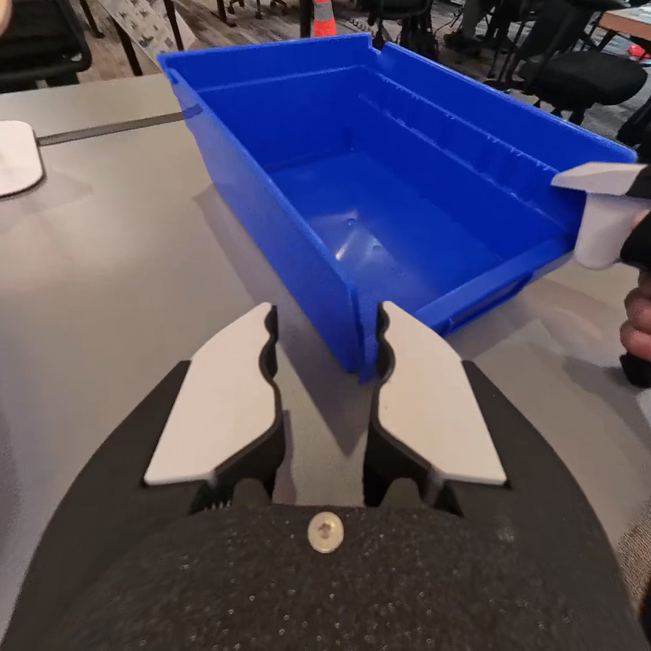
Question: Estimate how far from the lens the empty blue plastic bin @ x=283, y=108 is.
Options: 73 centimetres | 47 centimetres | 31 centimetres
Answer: 31 centimetres

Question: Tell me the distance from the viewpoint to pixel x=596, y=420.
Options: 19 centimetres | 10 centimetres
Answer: 19 centimetres

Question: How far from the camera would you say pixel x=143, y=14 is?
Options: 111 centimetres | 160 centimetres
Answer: 160 centimetres

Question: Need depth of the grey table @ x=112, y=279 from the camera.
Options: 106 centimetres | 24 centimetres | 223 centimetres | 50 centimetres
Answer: 24 centimetres

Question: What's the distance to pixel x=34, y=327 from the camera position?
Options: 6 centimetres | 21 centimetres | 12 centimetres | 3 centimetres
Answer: 21 centimetres

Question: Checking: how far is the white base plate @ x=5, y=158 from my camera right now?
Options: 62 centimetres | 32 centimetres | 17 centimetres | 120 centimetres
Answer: 32 centimetres

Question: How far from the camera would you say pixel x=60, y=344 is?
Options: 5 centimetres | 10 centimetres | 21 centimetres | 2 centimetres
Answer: 21 centimetres

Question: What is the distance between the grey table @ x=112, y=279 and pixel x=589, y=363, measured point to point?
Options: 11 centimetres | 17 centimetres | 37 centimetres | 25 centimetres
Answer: 37 centimetres

